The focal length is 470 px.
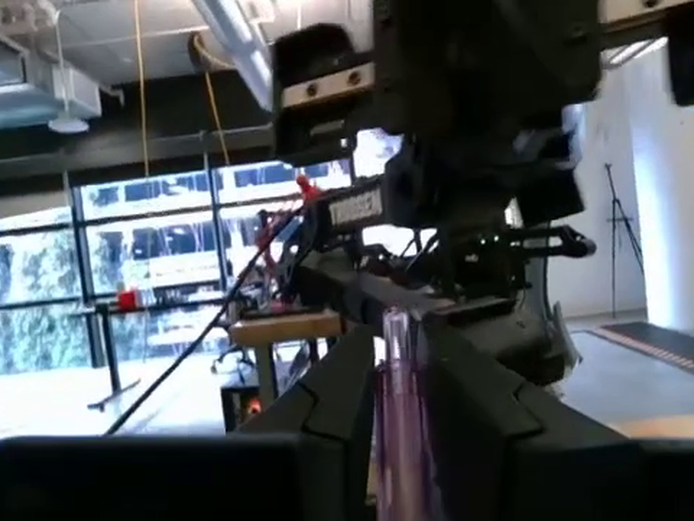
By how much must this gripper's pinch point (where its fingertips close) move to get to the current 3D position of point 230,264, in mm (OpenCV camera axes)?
(-1039, 13, 4054)

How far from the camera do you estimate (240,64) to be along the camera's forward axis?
2.972m

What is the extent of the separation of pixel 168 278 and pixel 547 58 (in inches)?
171.66

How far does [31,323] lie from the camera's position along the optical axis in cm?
421.9

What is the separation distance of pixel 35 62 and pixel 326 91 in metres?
4.332

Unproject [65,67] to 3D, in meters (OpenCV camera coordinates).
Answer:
(-2.291, -1.573, 3.840)

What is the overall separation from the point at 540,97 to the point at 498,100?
1.3 centimetres

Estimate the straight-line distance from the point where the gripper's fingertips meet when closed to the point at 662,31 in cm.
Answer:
13.9

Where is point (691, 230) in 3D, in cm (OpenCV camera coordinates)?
(292.1, -25.1, 387.3)

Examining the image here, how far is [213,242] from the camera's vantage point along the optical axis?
4175 mm

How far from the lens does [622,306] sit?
4.319m

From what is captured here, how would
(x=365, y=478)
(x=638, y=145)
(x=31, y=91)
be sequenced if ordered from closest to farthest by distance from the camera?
(x=365, y=478)
(x=31, y=91)
(x=638, y=145)

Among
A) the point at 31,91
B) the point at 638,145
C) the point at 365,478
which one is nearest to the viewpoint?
the point at 365,478

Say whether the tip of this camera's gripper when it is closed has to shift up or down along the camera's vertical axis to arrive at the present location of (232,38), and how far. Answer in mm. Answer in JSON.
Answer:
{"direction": "up", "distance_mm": 1262}

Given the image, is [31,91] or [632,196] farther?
[632,196]

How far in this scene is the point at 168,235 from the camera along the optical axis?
4.191 meters

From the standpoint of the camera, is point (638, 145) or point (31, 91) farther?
point (638, 145)

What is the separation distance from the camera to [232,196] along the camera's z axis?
4.180m

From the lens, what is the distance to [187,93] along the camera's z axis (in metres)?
4.224

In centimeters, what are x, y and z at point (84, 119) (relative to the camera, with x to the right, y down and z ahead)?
(-227.9, -122.4, 409.4)

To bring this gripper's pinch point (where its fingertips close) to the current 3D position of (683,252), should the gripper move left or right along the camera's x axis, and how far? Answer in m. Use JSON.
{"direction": "right", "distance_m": 2.856}

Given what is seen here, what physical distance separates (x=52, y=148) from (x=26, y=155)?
23.9 centimetres

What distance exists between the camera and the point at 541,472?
0.050 m

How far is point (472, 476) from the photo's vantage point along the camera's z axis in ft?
0.230

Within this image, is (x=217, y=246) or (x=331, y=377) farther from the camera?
(x=217, y=246)

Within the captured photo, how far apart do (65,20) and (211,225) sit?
181.6cm

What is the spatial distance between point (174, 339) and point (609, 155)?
4.237 m
